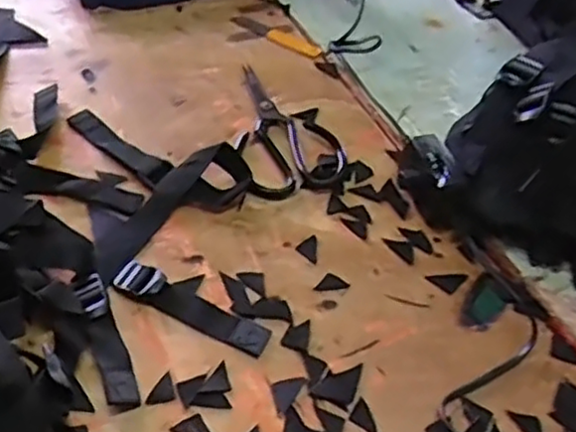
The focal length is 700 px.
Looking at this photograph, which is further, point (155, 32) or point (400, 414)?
point (155, 32)

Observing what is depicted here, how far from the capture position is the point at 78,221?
582 millimetres

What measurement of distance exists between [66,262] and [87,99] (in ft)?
0.67

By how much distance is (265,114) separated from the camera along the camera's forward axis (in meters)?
0.69

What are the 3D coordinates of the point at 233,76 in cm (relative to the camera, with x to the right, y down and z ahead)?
(-5.6, -14.2, 72.0)

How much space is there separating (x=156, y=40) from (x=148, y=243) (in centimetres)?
27.4

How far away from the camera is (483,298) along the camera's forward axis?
0.58 meters

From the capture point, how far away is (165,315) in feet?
1.76

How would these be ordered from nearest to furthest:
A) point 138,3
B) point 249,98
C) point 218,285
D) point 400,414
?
point 400,414 → point 218,285 → point 249,98 → point 138,3

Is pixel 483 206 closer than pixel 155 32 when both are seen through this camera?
Yes

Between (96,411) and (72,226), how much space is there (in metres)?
0.17

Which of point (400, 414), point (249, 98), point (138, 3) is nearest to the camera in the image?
point (400, 414)

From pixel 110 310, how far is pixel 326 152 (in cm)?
24.9

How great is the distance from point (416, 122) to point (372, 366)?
0.26 m

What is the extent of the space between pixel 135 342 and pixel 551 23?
0.54 m

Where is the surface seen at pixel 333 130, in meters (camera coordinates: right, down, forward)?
(0.043, -0.081, 0.677)

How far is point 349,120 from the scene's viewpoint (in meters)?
0.69

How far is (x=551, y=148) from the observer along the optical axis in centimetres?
58.4

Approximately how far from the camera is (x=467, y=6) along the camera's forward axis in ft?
2.71

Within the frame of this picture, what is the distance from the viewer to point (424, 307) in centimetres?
56.7

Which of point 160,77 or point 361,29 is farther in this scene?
point 361,29

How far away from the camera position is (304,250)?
0.59 metres

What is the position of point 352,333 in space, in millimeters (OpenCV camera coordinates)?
(49, 90, 545)
